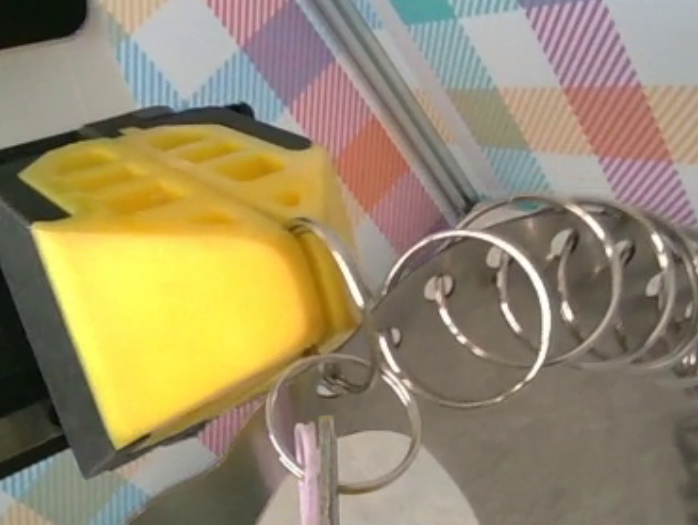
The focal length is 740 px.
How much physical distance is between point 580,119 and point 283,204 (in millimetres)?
684

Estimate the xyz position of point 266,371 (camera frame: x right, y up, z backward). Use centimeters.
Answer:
(-1.1, -1.4, -9.8)

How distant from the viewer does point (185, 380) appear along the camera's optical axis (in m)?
0.099

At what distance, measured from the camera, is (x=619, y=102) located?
0.680 m

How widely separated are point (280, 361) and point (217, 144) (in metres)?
0.049

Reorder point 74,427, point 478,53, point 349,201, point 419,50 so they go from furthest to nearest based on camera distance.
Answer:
point 349,201
point 419,50
point 478,53
point 74,427

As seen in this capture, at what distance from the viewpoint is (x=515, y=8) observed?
680 millimetres

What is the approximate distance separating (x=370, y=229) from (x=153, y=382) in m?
0.865

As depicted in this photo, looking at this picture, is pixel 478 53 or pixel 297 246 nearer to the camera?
pixel 297 246

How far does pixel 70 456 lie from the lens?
0.791 meters

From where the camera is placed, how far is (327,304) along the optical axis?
0.312 feet

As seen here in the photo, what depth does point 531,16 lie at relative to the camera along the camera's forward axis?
67.5 cm

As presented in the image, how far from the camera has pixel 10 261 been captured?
0.117m

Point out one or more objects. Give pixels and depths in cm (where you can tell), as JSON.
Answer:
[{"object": "small ring", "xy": [380, 408]}, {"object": "grey metal plate", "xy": [565, 465]}, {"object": "tiny key", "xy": [317, 480], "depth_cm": 7.3}]

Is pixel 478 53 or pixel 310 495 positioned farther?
pixel 478 53

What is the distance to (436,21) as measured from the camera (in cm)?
77.3

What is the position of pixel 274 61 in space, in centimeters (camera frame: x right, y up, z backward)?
(-8.5, 22.6, -84.3)

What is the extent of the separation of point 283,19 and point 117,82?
0.718 m
